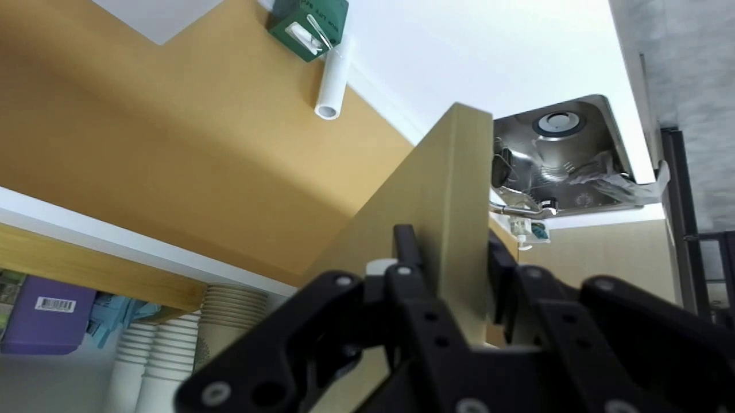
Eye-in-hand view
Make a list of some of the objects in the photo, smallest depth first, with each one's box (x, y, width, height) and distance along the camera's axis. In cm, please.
1. purple box: [0, 276, 96, 78]; 43.8 cm
2. paper cup stack: [195, 284, 73, 85]; 47.2 cm
3. paper cup stack: [135, 311, 65, 102]; 50.4 cm
4. paper cup stack: [103, 323, 54, 90]; 55.9 cm
5. white paper roll: [315, 36, 40, 84]; 99.5 cm
6. clear plastic bag: [566, 151, 104, 54]; 165.1 cm
7. stainless steel sink: [493, 95, 142, 120]; 190.8 cm

